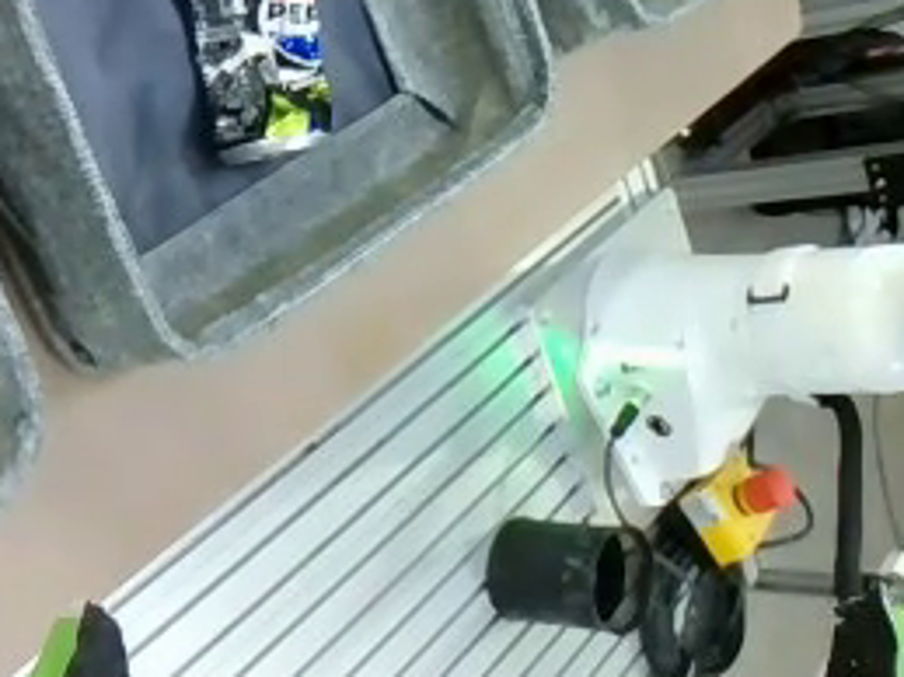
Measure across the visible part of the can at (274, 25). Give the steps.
Actual span: about 5.8 cm
Edges: (193, 42), (320, 17)
Apparent span = sqrt((320 - 193)^2 + (42 - 17)^2) = 129 px
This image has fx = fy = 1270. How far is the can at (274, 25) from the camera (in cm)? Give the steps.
Depth = focal length * actual span / apparent span = 1270 * 5.8 / 129 = 57.1 cm
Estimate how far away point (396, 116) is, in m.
0.652
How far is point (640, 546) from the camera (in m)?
0.930
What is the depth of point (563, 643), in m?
0.987
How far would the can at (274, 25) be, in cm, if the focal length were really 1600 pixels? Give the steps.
Depth = focal length * actual span / apparent span = 1600 * 5.8 / 129 = 71.9 cm
